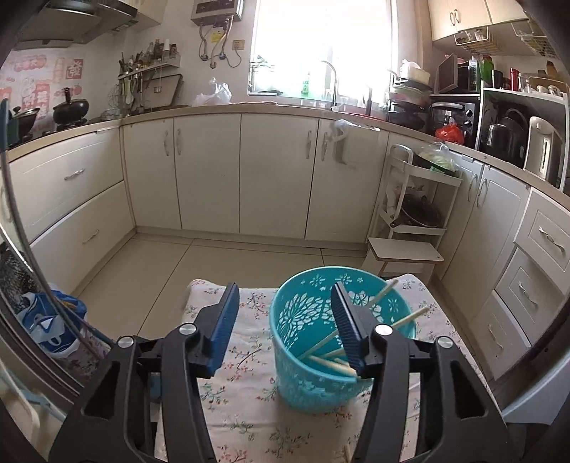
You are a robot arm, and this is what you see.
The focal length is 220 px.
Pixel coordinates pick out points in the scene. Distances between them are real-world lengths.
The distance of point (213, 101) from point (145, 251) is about 971 millimeters.
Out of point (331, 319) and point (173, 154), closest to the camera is point (331, 319).
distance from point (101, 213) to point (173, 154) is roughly 535 millimeters
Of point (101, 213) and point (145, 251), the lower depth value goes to point (101, 213).
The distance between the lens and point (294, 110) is 929 millimeters.
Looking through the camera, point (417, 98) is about 1005 millimeters away.
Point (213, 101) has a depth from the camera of 1034 millimeters.
